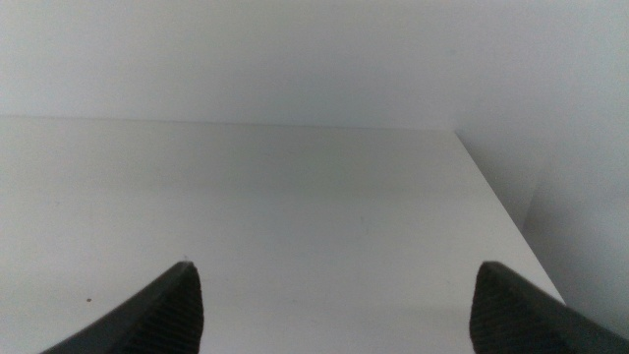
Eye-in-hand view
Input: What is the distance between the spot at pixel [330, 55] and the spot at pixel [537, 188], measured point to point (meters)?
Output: About 0.382 m, straight-line.
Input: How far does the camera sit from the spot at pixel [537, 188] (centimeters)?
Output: 69.0 cm.
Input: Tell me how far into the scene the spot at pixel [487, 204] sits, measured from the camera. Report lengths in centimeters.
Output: Estimated at 47.6 cm.
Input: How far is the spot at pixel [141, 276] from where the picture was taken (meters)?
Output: Approximately 0.358 m.
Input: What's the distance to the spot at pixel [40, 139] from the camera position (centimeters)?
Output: Close to 57.5 cm.
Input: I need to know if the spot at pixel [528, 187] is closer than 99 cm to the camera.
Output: yes
